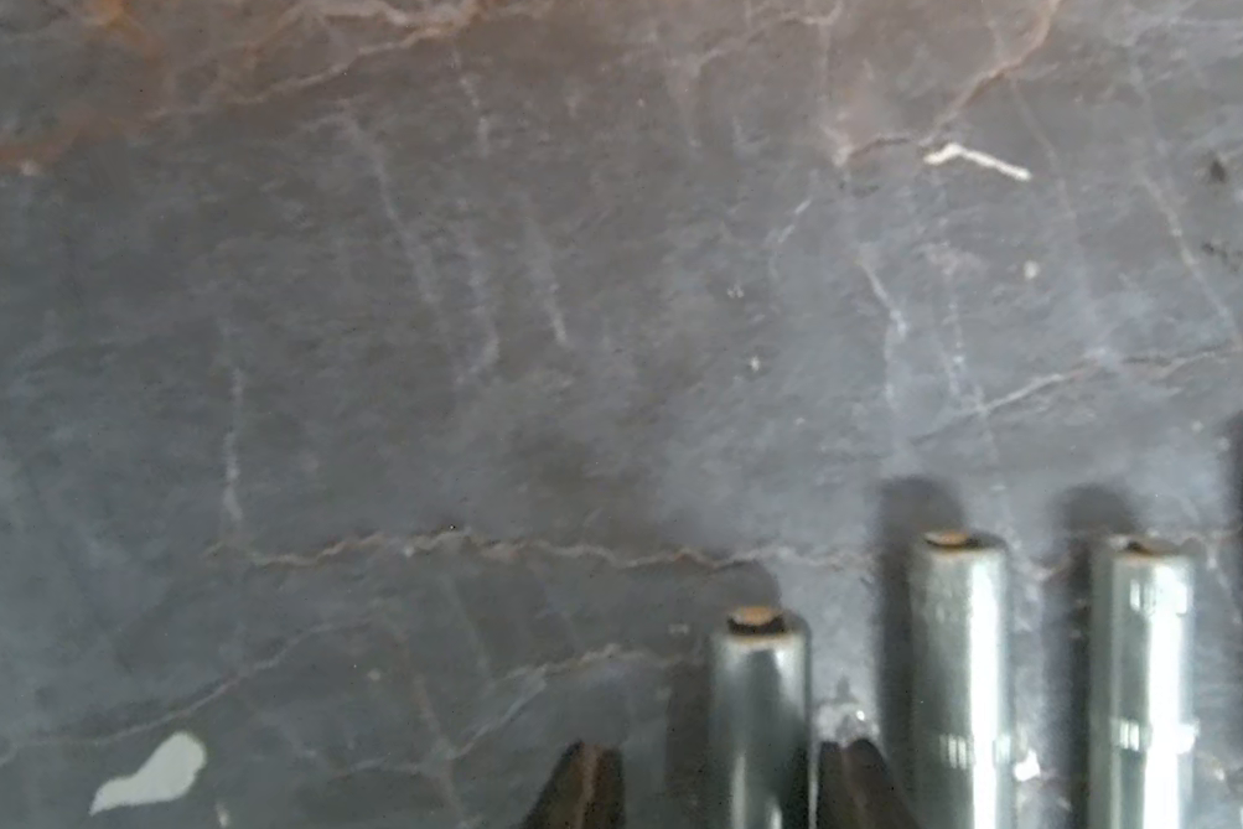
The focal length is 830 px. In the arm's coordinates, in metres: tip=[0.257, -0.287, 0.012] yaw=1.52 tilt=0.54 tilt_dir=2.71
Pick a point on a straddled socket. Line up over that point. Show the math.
Straddled socket: pixel (757, 714)
Where the gripper would land: (716, 775)
Offset right in the picture ~ 0.005 m
Offset up in the picture ~ 0.008 m
Picture right, in the arm's axes = (cos(yaw), sin(yaw)) = (cos(1.52), sin(1.52)) = (0.051, 0.999)
Picture up, in the arm's axes = (-sin(yaw), cos(yaw)) = (-0.999, 0.051)
Move = offset right * picture right + offset up * picture up = 0.005 * (0.051, 0.999) + 0.008 * (-0.999, 0.051) = (-0.008, 0.005) m
New position = tip + move = (0.257, -0.287) + (-0.008, 0.005) = (0.249, -0.282) m
Length of the move = sqrt((-0.008)**2 + 0.005**2) = 0.009 m
Lined up to begin with (within 0.02 m)? 0.009 < 0.02, so yes
